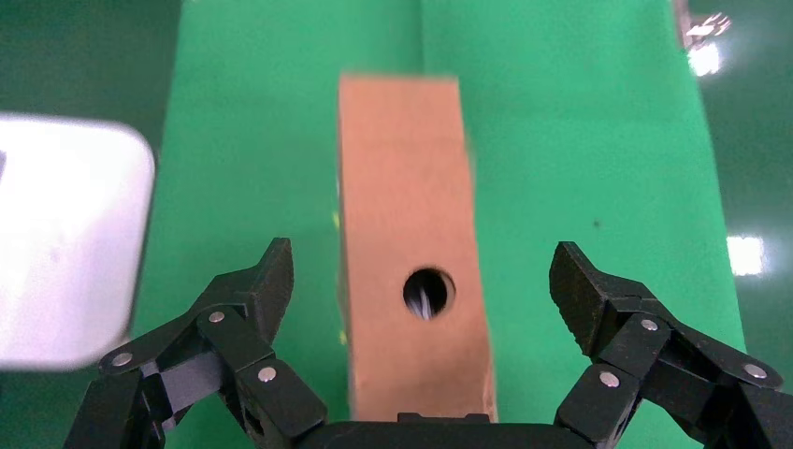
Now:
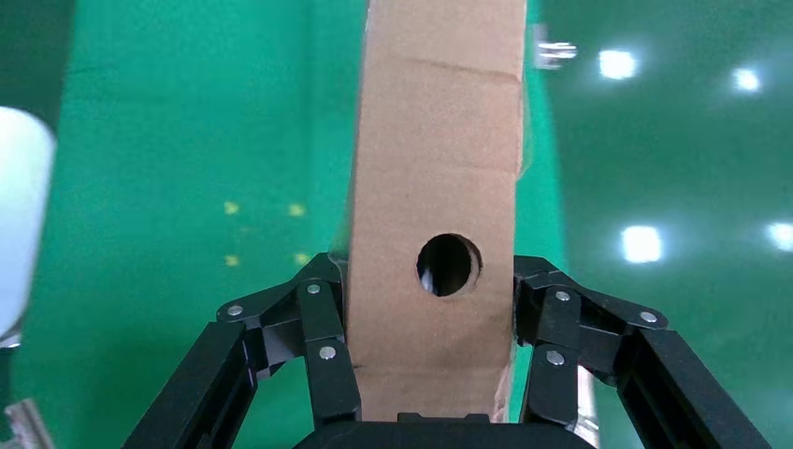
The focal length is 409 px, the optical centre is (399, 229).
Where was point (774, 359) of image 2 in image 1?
out of view
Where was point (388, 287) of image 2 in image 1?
moved
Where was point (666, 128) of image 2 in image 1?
out of view
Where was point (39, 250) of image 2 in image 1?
[147, 258]
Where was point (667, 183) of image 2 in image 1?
out of view
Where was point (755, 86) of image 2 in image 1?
out of view
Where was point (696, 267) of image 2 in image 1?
out of view
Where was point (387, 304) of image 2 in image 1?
moved
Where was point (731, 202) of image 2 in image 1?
out of view
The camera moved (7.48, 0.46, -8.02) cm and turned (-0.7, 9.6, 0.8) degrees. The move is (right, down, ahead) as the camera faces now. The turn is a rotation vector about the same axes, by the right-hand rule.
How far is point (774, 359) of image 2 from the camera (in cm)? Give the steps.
Same point in image 1: out of view, so can't triangulate
Depth ~ 56.8 cm
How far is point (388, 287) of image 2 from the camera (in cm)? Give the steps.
Same point in image 1: it moved, so can't triangulate
Depth ~ 11.8 cm
